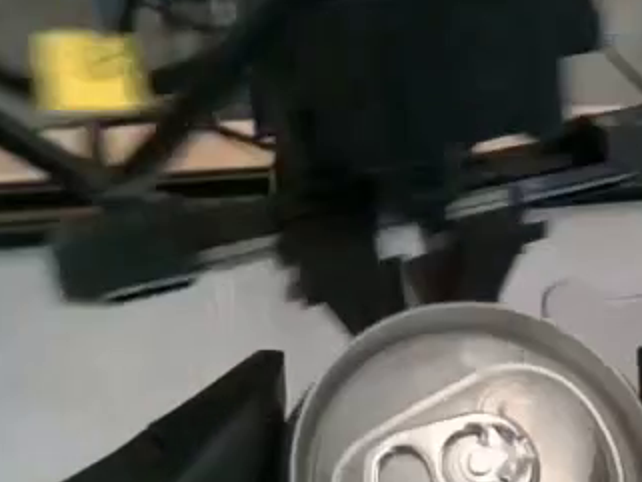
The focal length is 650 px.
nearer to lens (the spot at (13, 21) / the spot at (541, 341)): The spot at (541, 341).
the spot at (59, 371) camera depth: 18 inches.
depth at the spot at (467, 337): 4 inches.
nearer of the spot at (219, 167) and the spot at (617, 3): The spot at (219, 167).
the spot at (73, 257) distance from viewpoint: 7 inches.
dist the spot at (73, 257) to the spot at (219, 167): 18 inches.
